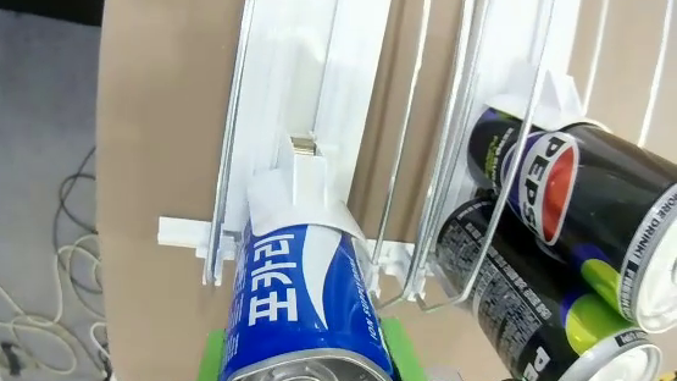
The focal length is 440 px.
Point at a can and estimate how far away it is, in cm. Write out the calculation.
Location: (306, 379)
Edges: (225, 346), (384, 346)
Span in pixels = 384 - 225 = 159 px
Real span ~ 4.5 cm
Depth = focal length * real span / span in pixels = 440 * 4.5 / 159 = 12.5 cm
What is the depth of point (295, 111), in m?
0.215
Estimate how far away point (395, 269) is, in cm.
26.0
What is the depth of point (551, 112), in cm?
17.2
